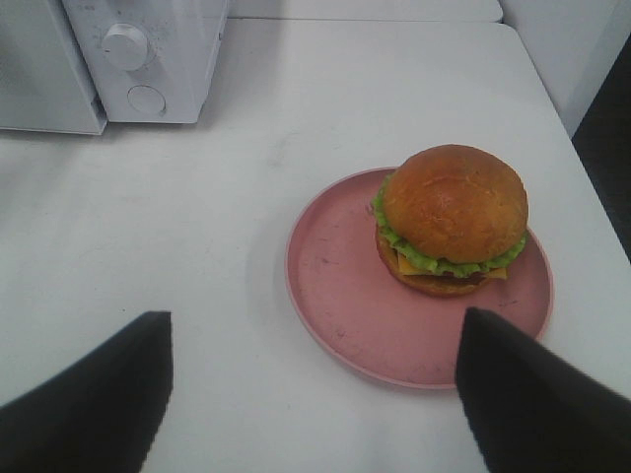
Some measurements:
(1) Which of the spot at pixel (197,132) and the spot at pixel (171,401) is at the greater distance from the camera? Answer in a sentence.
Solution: Out of the spot at pixel (197,132) and the spot at pixel (171,401), the one further from the camera is the spot at pixel (197,132).
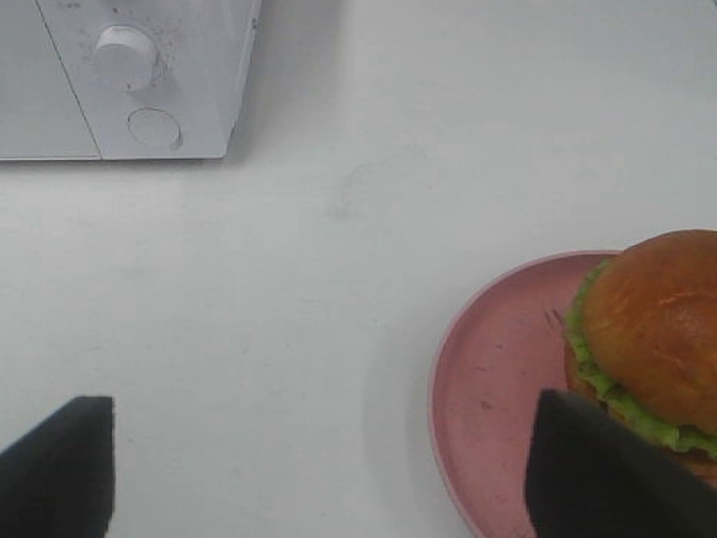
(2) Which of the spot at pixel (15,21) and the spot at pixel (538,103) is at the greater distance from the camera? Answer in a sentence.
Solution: Out of the spot at pixel (15,21) and the spot at pixel (538,103), the one further from the camera is the spot at pixel (538,103).
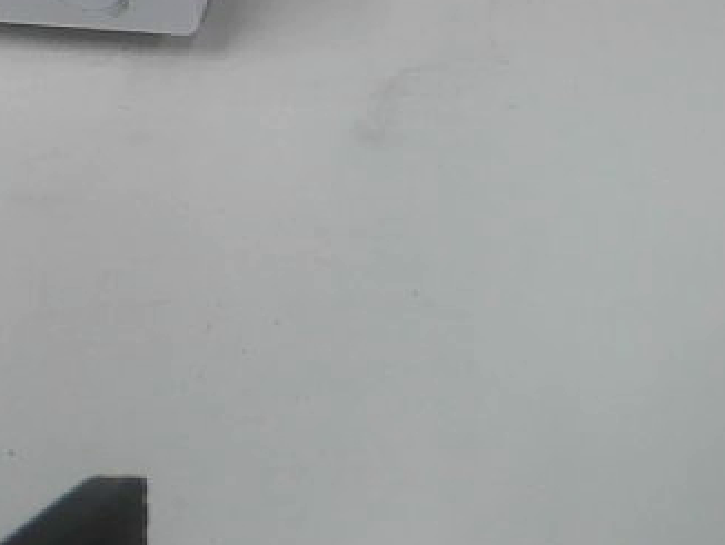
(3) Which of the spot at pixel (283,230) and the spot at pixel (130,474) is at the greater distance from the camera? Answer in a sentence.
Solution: Out of the spot at pixel (283,230) and the spot at pixel (130,474), the one further from the camera is the spot at pixel (283,230).
